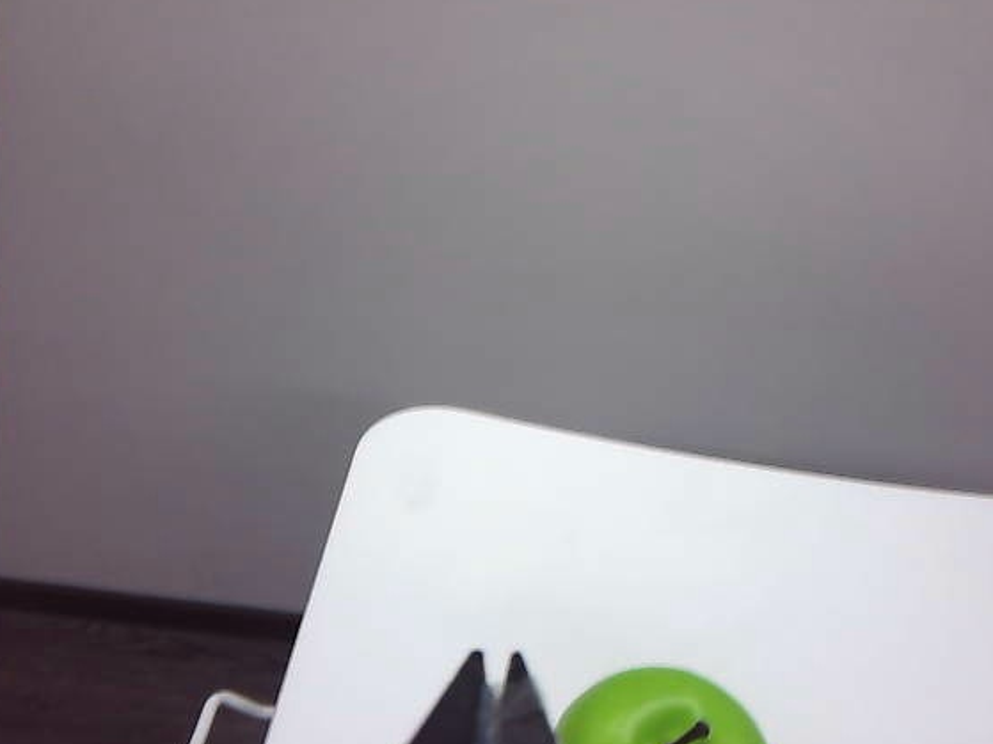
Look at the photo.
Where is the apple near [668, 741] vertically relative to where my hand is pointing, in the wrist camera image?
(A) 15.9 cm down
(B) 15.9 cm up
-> (A) 15.9 cm down
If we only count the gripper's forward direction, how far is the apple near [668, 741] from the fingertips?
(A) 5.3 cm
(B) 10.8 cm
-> (B) 10.8 cm
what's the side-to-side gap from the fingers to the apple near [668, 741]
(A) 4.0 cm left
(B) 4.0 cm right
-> (B) 4.0 cm right
